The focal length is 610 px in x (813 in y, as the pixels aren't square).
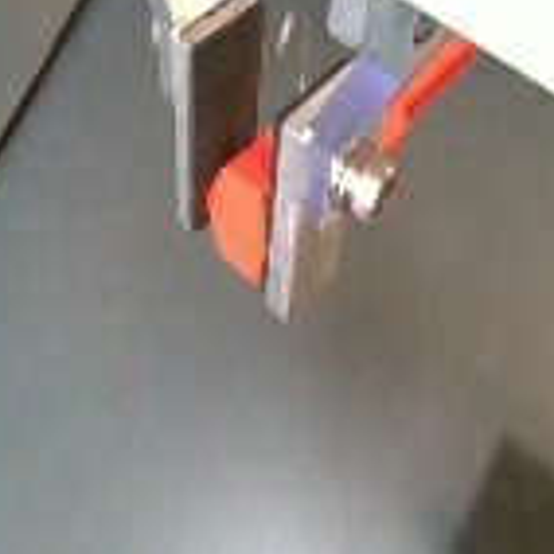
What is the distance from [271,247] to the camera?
0.441 ft

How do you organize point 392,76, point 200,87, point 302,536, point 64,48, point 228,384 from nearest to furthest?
point 392,76 < point 200,87 < point 302,536 < point 228,384 < point 64,48

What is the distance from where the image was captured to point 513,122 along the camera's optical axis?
0.285 metres

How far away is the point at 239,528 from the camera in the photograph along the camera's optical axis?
0.241 m

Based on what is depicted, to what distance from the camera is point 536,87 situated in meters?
0.289

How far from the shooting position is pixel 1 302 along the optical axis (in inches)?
11.69

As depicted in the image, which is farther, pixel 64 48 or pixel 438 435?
pixel 64 48

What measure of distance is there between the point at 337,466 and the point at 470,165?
0.381 feet

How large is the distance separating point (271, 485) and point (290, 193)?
0.144m

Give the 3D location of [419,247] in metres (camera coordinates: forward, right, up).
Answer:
(0.271, 0.060, 0.009)

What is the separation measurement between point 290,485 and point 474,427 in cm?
7.3

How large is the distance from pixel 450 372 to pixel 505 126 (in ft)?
0.296

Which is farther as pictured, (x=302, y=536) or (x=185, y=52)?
(x=302, y=536)

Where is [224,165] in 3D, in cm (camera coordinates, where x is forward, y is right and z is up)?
(14.9, -1.3, 2.0)

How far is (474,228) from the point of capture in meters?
0.270

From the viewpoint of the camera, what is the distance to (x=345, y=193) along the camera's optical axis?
0.382ft

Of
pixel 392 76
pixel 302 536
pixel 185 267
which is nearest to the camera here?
pixel 392 76

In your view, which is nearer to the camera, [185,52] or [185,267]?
[185,52]

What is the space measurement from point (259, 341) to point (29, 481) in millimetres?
114

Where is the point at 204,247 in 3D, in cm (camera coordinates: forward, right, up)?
(28.9, -3.4, 1.0)

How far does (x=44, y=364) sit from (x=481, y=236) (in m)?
0.201

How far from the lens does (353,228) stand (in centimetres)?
27.9

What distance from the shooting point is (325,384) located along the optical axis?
257 millimetres
